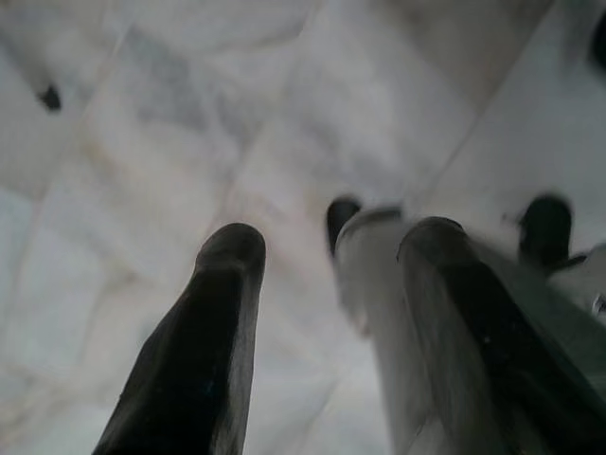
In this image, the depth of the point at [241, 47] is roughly 22.7 inches.
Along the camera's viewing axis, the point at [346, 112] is 23.0 inches out.
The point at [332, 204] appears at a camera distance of 23.7 inches.
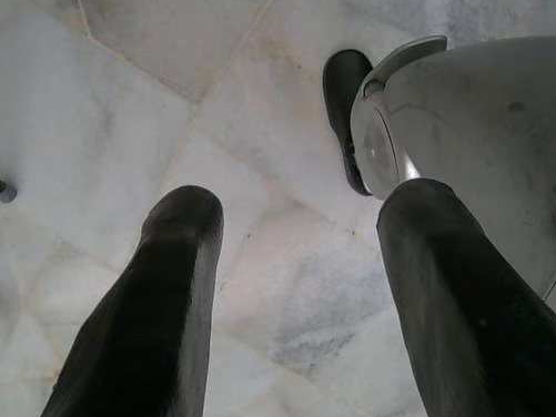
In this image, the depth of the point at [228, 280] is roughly 25.2 inches.
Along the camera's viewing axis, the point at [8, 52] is 21.7 inches out.
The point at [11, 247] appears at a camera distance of 25.1 inches.
